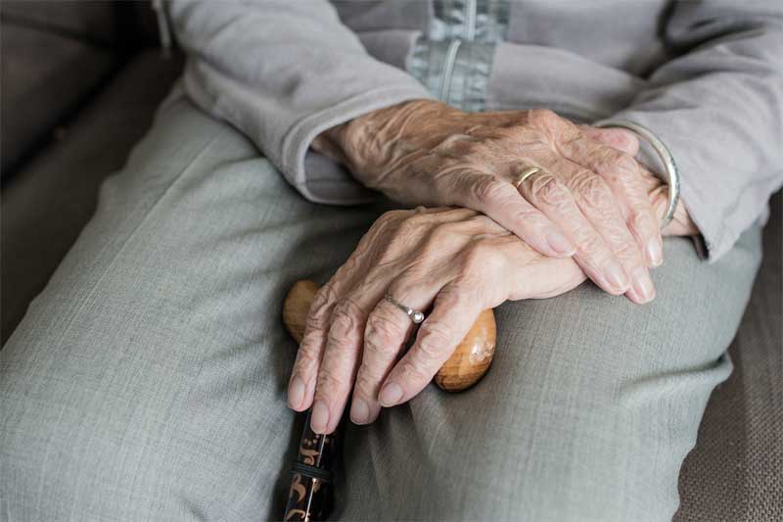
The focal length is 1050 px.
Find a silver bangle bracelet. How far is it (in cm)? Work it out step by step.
Pixel: (661, 156)
Edges: (625, 119), (678, 202)
Span in pixels = √((678 − 625)² + (202 − 119)²) = 98 px
Real span ≈ 6.0 cm
Distance from the camera = focal length × real span ÷ span in pixels = 1050 × 6.0 ÷ 98 = 64.3 cm
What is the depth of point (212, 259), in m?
0.663
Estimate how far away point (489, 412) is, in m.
0.566
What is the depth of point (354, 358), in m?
0.608
